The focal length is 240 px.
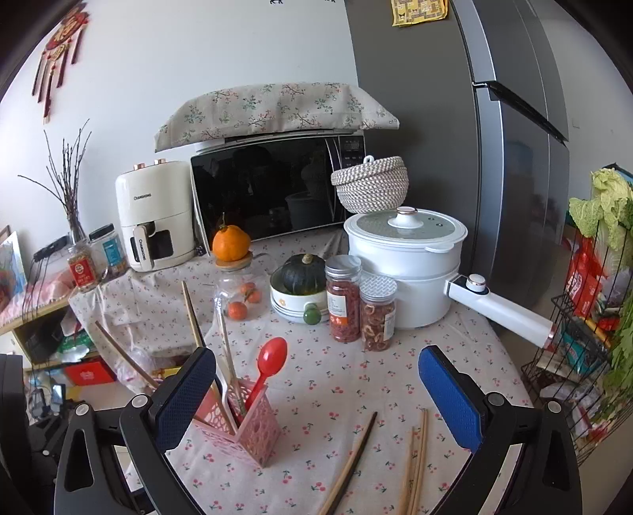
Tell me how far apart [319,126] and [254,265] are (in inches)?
14.17

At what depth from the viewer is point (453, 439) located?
0.751 ft

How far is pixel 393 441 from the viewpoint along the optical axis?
0.249m

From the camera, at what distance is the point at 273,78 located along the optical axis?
65.6 cm

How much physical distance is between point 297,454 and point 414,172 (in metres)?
0.757

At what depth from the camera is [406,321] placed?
1.341ft

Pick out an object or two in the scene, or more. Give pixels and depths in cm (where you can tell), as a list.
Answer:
- holder (245, 432): 19.9 cm
- wire rack (585, 356)
- loose chopsticks (351, 459): 23.2 cm
- white pot (403, 269): 36.1 cm
- dark squash (303, 275): 46.3 cm

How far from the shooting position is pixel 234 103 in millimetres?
413

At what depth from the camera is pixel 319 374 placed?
36.6cm

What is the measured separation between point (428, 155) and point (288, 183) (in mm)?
404

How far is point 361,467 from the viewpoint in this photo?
223mm

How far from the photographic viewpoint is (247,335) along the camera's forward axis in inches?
18.07

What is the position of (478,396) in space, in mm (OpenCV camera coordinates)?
(56, 41, 65)

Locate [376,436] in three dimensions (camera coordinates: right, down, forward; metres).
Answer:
(0.075, 0.202, 0.260)

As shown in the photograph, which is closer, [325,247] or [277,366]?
[277,366]

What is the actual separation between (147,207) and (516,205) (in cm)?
93.9

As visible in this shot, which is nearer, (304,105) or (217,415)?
(217,415)

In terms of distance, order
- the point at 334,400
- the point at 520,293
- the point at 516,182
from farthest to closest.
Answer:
1. the point at 520,293
2. the point at 516,182
3. the point at 334,400
